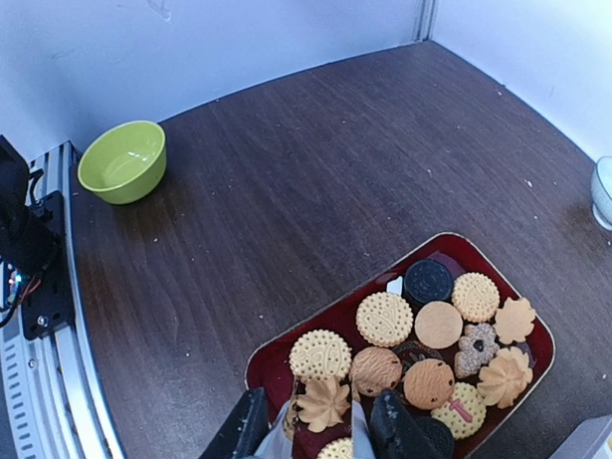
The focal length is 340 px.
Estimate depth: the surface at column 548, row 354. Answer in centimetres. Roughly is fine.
That's 23 centimetres.
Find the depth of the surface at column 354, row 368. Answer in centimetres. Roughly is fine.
Around 25 centimetres.
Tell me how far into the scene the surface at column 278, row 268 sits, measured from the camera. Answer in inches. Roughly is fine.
The surface at column 278, row 268 sits about 12 inches away.
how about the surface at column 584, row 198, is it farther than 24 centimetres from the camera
yes
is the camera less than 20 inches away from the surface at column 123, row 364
yes
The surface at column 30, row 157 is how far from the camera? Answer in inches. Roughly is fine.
I'd say 16 inches.
